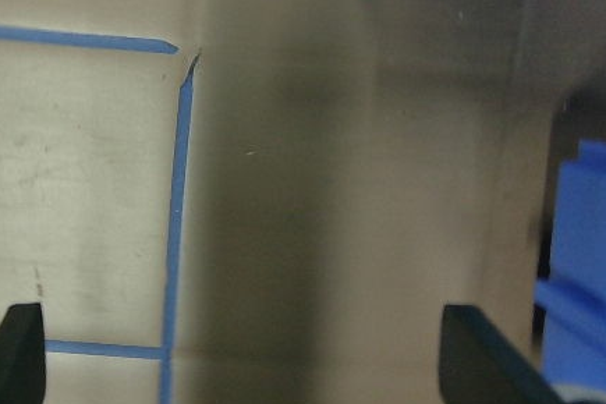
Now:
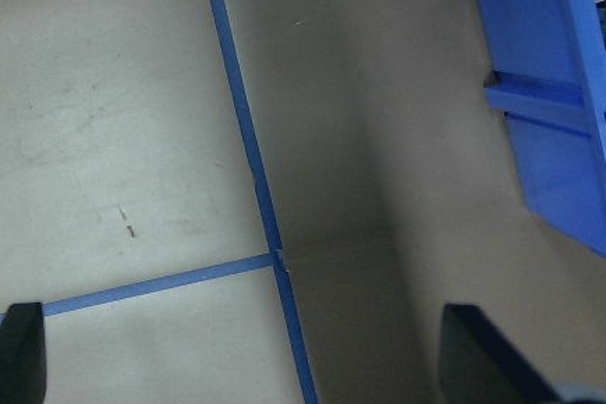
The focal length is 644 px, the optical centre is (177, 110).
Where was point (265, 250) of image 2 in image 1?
[158, 344]
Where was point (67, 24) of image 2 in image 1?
[41, 84]
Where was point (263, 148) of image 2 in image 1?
[184, 254]
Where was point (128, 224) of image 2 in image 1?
[39, 283]
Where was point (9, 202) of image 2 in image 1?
out of view
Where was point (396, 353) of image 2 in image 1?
out of view
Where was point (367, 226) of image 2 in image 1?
[253, 352]
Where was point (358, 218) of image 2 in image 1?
[248, 342]
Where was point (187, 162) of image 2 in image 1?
[111, 244]
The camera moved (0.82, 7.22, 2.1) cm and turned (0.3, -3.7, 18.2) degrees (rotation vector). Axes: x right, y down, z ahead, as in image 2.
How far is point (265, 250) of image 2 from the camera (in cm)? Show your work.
Match in image 1: (158, 344)
Lens distortion: small
Corrected for the turn = (158, 344) rotated by (-0.3, 3.7, -18.2) degrees = (274, 336)
Disparity in y = 336 − 250 = 86 px
Pixels from centre = 336 − 110 = 226 px
Depth = (focal length × move down − pixels from centre × move ahead) ÷ disparity = (644 × 7.22 − 226 × 2.1) ÷ 86 = (4649.68 − 474.6) ÷ 86 = 4175.08 ÷ 86 = 48.5 cm
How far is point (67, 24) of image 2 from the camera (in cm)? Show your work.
Match in image 1: (41, 84)
Lens distortion: small
Corrected for the turn = (41, 84) rotated by (-0.3, 3.7, -18.2) degrees = (82, 124)
Disparity in y = 124 − 24 = 100 px
Pixels from centre = 124 − 110 = 14 px
Depth = (focal length × move down − pixels from centre × move ahead) ÷ disparity = (644 × 7.22 − 14 × 2.1) ÷ 100 = (4649.68 − 29.4) ÷ 100 = 4620.28 ÷ 100 = 46.2 cm
